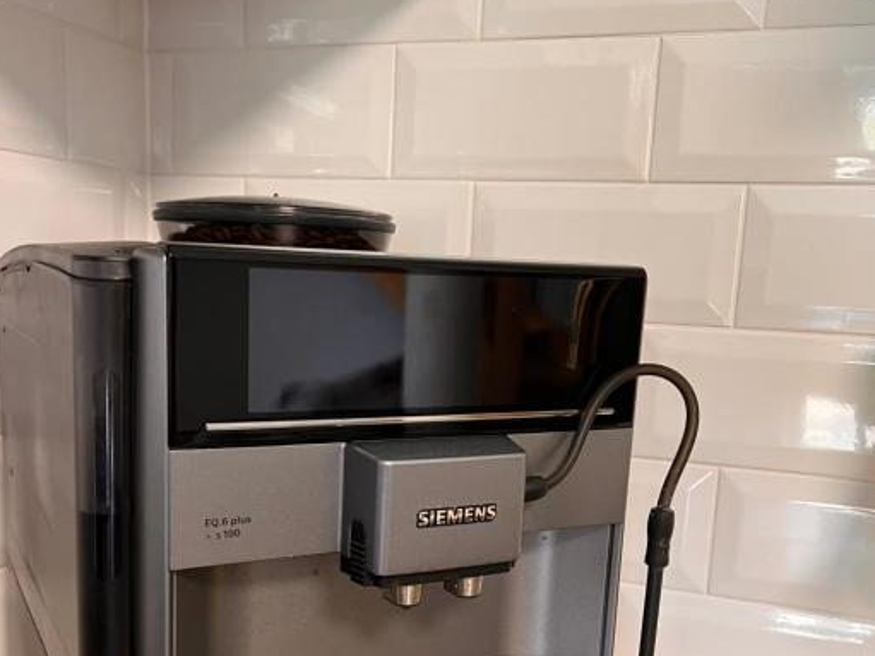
Range to the coffee machine at (326, 615)? Answer in centimeters. Round it. Spell it out.
Answer:
seventy-five centimetres
I'd like the distance from the camera to the chrome trim strip at (154, 636). Answer in centimeters. Round it. Spell it out.
Answer:
sixty-seven centimetres
